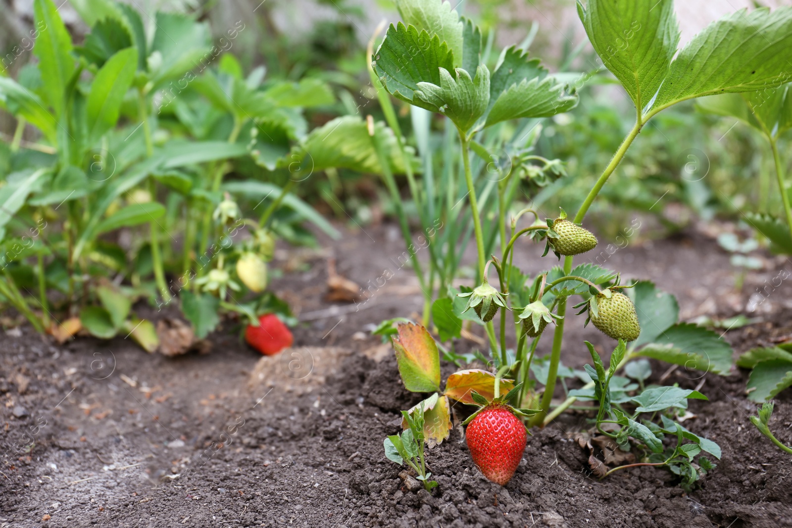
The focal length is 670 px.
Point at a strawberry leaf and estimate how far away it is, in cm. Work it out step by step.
Pixel: (691, 349)
Edges: (638, 350), (731, 356)
Apparent size = √((731 - 638)² + (356 - 350)²) = 93 px
Real size ≈ 5.0 cm
Distance = focal length × real size / apparent size = 670 × 5.0 / 93 = 36.0 cm
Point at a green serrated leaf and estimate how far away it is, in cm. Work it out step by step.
Pixel: (347, 149)
Edges: (282, 160), (412, 149)
Apparent size = √((412 - 282)² + (160 - 149)²) = 130 px
Real size ≈ 8.5 cm
Distance = focal length × real size / apparent size = 670 × 8.5 / 130 = 43.8 cm
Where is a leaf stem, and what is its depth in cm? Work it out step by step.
Pixel: (568, 270)
Edges: (532, 424), (637, 120)
Apparent size = √((637 - 532)² + (424 - 120)²) = 322 px
Real size ≈ 15.2 cm
Distance = focal length × real size / apparent size = 670 × 15.2 / 322 = 31.6 cm
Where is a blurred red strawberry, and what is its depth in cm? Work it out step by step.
Pixel: (269, 335)
Edges: (245, 332), (293, 338)
Apparent size = √((293 - 245)² + (338 - 332)²) = 48 px
Real size ≈ 3.4 cm
Distance = focal length × real size / apparent size = 670 × 3.4 / 48 = 47.5 cm
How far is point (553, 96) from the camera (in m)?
0.301
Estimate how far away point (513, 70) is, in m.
0.332
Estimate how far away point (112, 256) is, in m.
0.516
